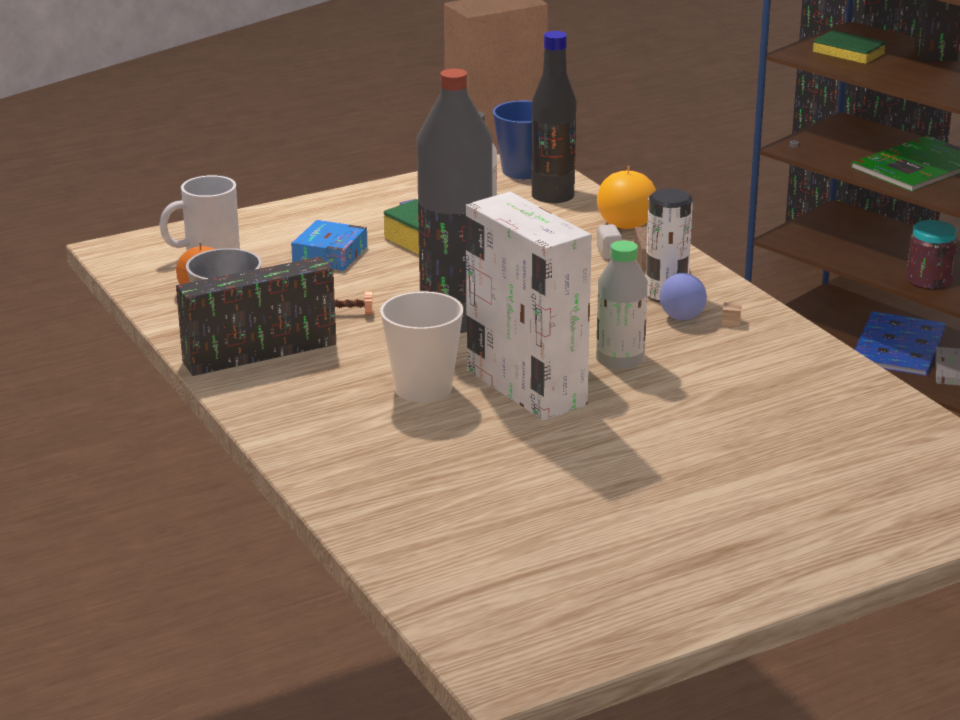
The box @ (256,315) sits 7.3 feet from the camera.
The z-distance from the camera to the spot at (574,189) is 8.8 feet.
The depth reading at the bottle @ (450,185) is 7.3 feet.
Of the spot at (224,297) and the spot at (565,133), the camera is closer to the spot at (224,297).
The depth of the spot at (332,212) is 8.6 feet.
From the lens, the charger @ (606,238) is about 8.1 feet away.
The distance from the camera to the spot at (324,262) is 7.4 feet.
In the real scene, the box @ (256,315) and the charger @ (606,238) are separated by 1.6 feet, point to point.
